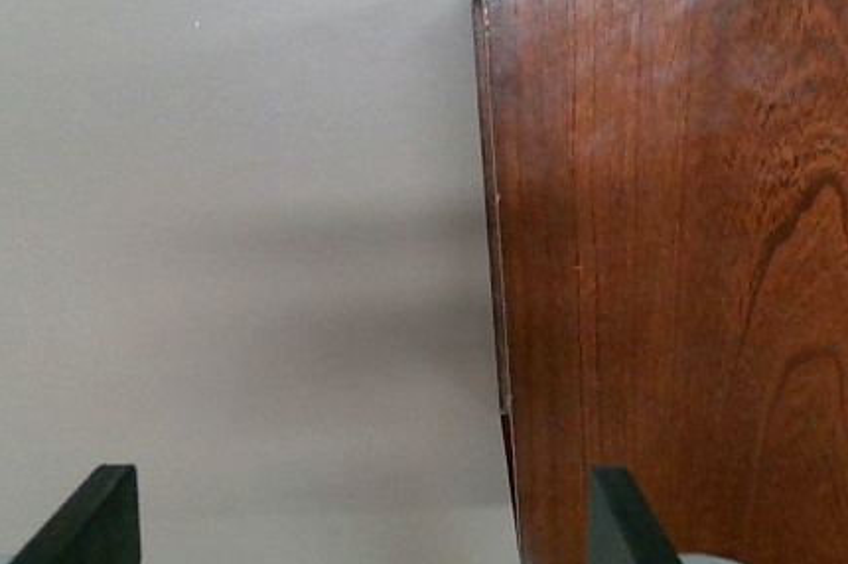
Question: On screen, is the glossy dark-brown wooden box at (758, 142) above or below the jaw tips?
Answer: above

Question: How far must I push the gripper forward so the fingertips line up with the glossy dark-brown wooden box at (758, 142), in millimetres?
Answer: 200mm

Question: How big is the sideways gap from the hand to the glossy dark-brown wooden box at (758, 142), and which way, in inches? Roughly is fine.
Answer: 7in to the right

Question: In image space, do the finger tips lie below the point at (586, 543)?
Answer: no

